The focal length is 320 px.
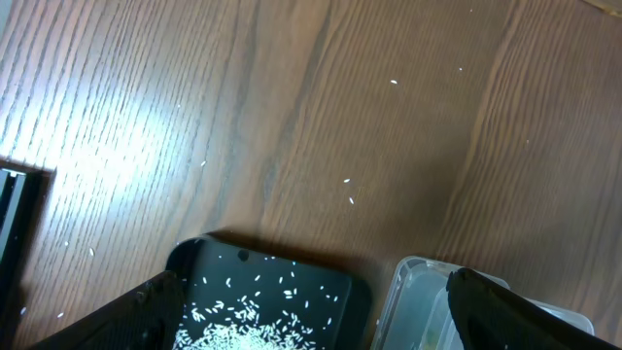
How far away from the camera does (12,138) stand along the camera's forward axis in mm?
274

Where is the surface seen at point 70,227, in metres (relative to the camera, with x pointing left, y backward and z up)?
(0.223, -0.286, -0.048)

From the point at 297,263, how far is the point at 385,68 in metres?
0.22

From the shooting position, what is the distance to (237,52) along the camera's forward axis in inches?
11.94

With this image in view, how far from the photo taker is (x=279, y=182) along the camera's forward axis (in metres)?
0.32

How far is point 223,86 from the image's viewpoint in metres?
0.30

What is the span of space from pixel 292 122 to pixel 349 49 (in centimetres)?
9.5

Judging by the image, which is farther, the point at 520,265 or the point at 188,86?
the point at 520,265

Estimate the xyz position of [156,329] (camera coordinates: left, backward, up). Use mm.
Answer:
(41, -81, -40)

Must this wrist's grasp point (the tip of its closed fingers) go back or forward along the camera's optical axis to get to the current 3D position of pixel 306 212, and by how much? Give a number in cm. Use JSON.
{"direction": "forward", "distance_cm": 22.8}

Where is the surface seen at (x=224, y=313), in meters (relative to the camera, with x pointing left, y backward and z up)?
(0.088, -0.311, -0.136)

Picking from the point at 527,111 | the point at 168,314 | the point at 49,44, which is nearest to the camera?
the point at 168,314

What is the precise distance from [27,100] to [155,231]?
0.16 m

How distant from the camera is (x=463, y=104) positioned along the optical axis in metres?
0.35

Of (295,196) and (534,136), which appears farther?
(534,136)

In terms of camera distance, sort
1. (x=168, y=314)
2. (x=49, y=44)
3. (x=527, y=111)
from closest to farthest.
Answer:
(x=168, y=314), (x=49, y=44), (x=527, y=111)

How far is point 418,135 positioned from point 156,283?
0.31 m

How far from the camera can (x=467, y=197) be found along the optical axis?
13.89 inches

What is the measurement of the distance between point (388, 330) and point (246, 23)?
1.149 ft

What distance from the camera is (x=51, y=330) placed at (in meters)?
0.29

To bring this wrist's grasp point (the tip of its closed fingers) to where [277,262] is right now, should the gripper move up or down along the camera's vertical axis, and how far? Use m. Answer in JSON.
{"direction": "down", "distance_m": 0.053}

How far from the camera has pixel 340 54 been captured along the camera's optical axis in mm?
320

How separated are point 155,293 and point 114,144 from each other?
260 millimetres

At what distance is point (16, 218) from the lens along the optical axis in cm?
26.7

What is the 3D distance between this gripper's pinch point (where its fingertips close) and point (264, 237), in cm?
22.8

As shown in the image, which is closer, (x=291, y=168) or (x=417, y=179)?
(x=291, y=168)

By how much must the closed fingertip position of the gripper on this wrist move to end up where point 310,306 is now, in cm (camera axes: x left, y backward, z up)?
(0.2, -23.0, -10.1)
